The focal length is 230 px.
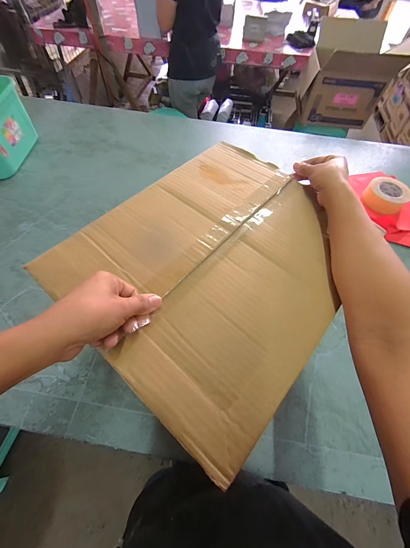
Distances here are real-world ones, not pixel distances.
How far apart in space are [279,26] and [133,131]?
65.07 inches

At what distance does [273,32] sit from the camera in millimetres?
1738

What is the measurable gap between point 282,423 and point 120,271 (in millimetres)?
456

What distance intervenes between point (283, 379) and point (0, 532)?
1.86 meters

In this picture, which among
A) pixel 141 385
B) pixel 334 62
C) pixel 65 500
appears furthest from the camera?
pixel 334 62

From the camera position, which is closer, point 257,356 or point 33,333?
point 33,333

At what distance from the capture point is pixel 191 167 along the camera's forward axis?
41.8cm

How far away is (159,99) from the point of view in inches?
84.91

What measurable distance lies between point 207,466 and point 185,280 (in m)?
0.19

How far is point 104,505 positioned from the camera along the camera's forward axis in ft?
3.60

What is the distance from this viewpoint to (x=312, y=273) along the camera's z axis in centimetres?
31.1

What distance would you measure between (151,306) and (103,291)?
0.195 feet

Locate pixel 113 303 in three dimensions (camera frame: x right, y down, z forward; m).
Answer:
(-0.084, 0.027, 0.210)

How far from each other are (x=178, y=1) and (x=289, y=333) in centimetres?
200.9

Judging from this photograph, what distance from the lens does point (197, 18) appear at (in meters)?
1.40

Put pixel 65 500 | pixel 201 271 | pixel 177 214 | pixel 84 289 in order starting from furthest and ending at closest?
1. pixel 65 500
2. pixel 177 214
3. pixel 201 271
4. pixel 84 289

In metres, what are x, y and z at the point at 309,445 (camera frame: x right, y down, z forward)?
(0.212, 0.347, 0.465)

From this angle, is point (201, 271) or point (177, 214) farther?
point (177, 214)

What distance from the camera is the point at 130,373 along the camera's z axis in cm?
23.8

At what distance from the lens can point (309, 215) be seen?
1.179 ft

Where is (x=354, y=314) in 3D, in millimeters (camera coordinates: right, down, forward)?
(164, 44, 251)

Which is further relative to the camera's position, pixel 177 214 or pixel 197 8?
pixel 197 8

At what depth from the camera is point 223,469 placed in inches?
8.11
